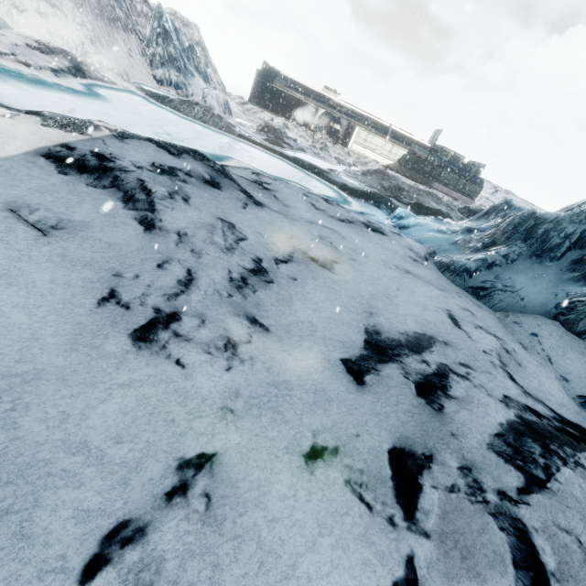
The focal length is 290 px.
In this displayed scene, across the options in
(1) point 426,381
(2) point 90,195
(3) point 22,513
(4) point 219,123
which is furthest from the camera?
(4) point 219,123

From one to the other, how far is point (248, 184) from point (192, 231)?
572cm

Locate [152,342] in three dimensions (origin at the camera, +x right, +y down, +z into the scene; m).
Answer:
(-1.54, 0.55, 3.21)

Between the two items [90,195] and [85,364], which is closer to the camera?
[85,364]

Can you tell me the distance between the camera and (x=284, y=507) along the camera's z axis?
2350mm

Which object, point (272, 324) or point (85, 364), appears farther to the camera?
point (272, 324)

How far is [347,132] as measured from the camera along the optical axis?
3753 cm

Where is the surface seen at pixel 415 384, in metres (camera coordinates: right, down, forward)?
(1.77, 1.32, 4.23)

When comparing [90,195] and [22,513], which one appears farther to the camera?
[90,195]

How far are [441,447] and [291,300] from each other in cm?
299

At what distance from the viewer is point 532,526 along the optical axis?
9.25ft

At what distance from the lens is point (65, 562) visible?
169 centimetres

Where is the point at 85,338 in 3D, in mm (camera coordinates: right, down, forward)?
(-2150, 470, 3037)

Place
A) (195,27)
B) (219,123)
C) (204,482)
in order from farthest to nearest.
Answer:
(195,27), (219,123), (204,482)

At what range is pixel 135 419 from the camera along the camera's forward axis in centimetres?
252

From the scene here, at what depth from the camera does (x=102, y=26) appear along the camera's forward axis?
1986 cm

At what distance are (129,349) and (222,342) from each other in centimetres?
100

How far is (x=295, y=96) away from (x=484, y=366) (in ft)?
132

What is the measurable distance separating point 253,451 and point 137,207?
15.4ft

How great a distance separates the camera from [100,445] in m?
2.27

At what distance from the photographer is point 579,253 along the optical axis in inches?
382

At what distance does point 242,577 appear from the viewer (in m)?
1.92

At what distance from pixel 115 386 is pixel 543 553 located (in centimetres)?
419
